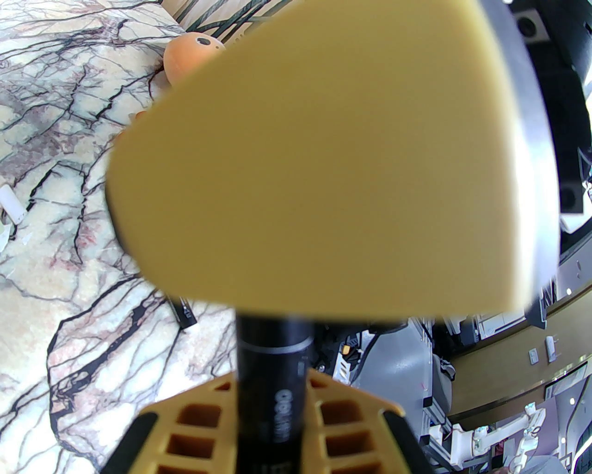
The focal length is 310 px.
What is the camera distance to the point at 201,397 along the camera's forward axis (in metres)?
0.07

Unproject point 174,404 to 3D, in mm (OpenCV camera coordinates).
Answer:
(-24, 44, 65)

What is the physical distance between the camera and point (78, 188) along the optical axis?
23.8 centimetres

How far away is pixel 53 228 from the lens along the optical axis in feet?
0.68

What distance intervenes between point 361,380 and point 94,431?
41.1 cm

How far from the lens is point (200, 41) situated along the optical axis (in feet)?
1.16

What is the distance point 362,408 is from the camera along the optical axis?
0.06m

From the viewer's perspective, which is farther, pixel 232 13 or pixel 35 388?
pixel 232 13

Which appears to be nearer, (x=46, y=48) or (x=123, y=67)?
(x=46, y=48)

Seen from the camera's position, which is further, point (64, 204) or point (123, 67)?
point (123, 67)

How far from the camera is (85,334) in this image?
19.2 centimetres

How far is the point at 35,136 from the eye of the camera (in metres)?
0.21

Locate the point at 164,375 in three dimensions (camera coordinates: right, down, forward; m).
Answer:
(-0.088, 0.124, 0.227)

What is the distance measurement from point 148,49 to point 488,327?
4.01 metres

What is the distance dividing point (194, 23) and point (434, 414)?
1.14m

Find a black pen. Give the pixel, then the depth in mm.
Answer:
(272,394), 50 mm

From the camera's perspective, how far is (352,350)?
45.8 cm

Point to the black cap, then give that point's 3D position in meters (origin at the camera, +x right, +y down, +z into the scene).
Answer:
(275, 331), at (0.001, 0.017, 0.049)

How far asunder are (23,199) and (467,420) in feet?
11.15
